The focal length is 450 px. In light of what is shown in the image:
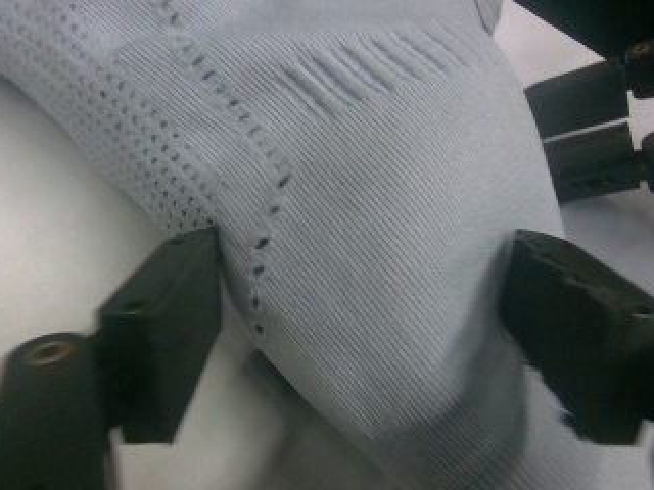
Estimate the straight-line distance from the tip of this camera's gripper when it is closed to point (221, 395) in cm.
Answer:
4.8

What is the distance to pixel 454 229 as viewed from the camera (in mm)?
94

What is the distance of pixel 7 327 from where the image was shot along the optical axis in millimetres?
110

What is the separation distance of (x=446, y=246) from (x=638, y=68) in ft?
0.465

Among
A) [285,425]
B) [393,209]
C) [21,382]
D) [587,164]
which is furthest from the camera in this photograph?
[587,164]

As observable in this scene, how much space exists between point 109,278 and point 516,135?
0.115 meters

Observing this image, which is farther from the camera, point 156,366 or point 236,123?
point 236,123

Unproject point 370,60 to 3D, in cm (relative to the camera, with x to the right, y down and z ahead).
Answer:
(1.0, -4.2, 10.1)

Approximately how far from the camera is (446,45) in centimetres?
10.6

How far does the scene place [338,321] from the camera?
0.091m

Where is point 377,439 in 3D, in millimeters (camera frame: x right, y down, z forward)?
(10, 40, 90)

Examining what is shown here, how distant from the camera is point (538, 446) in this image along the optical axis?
0.093m

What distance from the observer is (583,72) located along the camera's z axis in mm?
178

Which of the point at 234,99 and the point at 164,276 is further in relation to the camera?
the point at 234,99

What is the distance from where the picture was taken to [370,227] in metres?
0.091

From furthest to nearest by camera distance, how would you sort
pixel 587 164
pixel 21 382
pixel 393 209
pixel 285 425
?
pixel 587 164, pixel 285 425, pixel 393 209, pixel 21 382

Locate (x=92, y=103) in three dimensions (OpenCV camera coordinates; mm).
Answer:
(-58, -35, 110)

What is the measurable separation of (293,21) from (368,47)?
2.2 centimetres

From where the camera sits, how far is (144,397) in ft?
0.226

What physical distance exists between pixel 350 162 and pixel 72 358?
62 millimetres

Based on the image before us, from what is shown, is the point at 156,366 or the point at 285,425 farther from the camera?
the point at 285,425

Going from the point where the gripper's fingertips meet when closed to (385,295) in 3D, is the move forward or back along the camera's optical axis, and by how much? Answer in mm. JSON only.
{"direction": "back", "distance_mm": 25}

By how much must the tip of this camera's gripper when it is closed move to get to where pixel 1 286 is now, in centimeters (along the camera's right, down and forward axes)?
(-9.4, 0.3, 0.1)

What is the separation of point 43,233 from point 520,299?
12.7 cm

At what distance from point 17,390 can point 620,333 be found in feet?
0.275

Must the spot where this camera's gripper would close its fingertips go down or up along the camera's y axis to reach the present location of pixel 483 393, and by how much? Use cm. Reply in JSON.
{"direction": "down", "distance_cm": 2.3}

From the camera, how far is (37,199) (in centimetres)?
13.1
